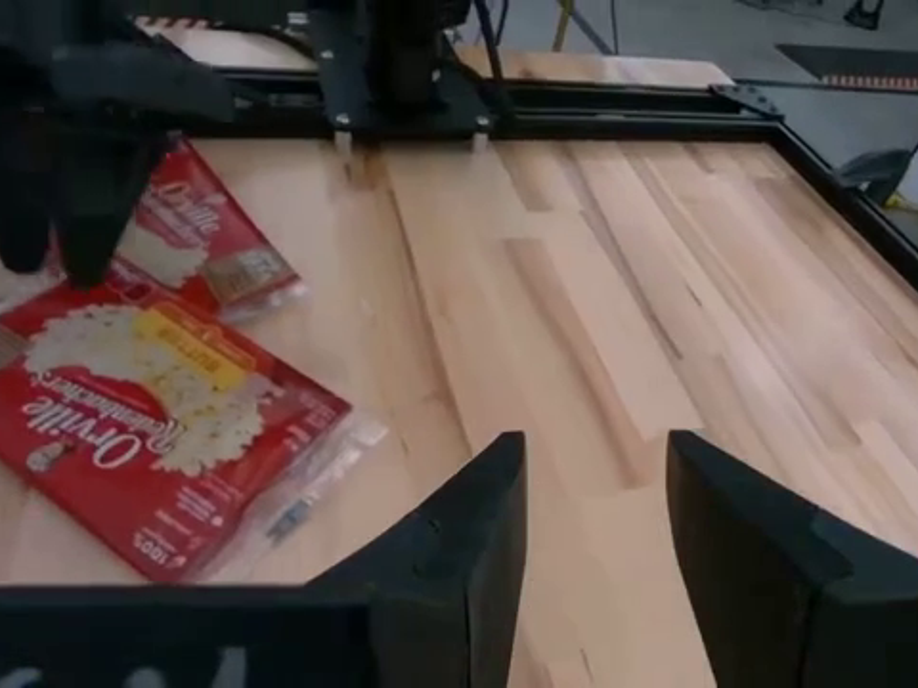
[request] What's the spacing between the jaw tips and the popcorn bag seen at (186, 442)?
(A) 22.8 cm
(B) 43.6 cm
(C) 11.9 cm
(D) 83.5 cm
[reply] (A)
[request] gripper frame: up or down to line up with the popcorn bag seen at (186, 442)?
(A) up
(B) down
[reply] (B)
